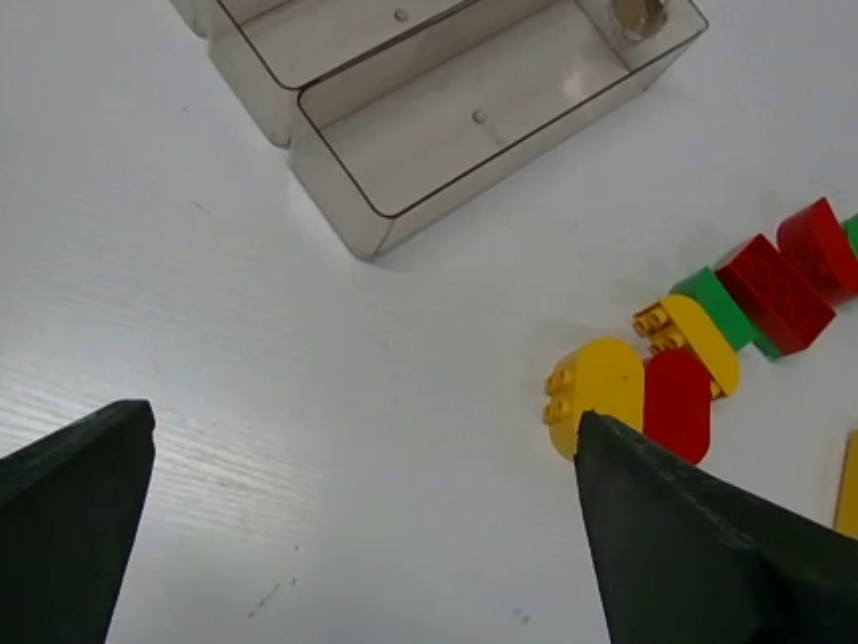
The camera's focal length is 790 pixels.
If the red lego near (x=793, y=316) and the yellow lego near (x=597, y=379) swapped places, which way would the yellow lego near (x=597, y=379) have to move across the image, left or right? right
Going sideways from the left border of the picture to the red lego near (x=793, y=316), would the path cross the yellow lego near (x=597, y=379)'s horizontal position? yes
